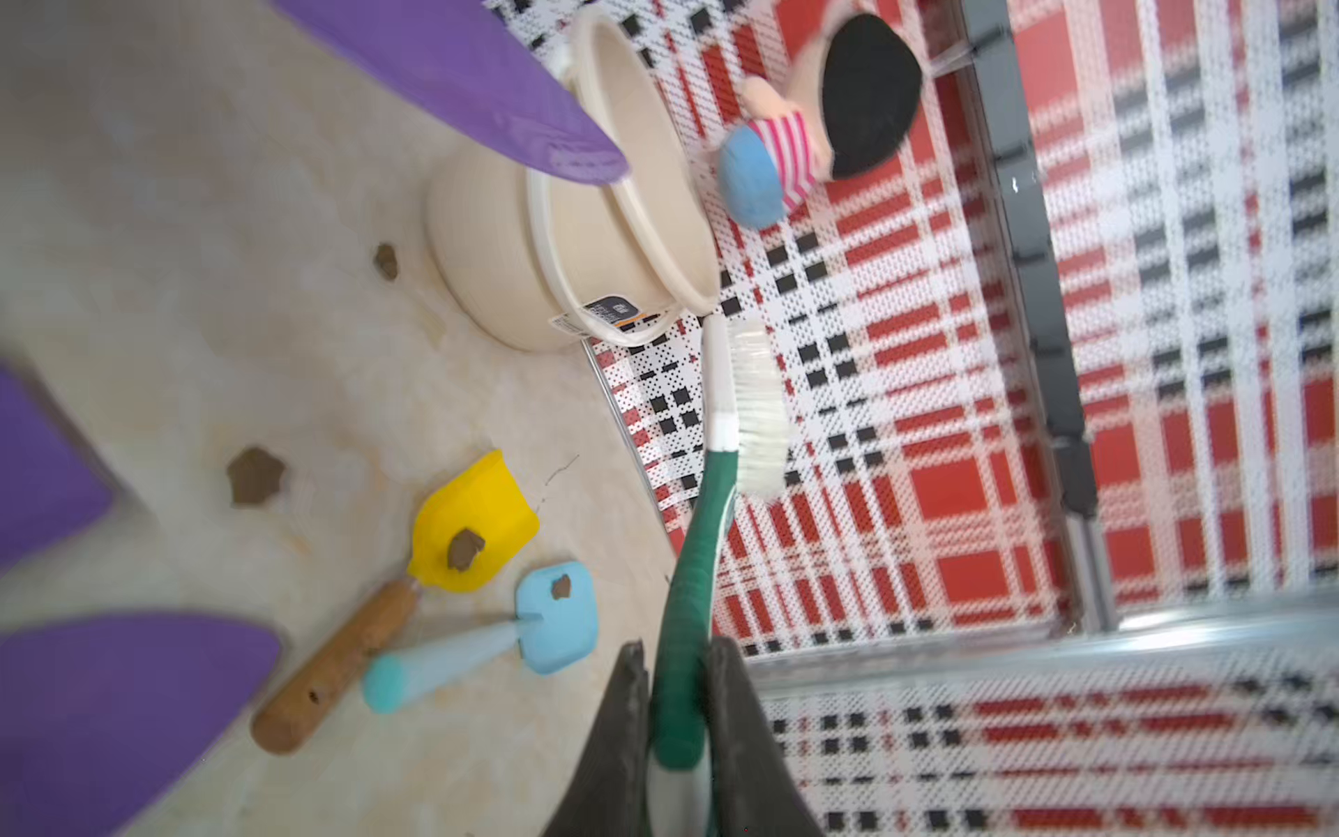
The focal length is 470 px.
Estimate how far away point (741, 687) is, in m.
0.080
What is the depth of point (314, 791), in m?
0.213
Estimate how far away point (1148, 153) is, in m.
0.401
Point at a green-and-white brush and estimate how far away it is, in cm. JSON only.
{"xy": [746, 425], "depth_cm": 15.1}
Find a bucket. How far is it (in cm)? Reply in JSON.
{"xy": [560, 257], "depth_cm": 32.3}
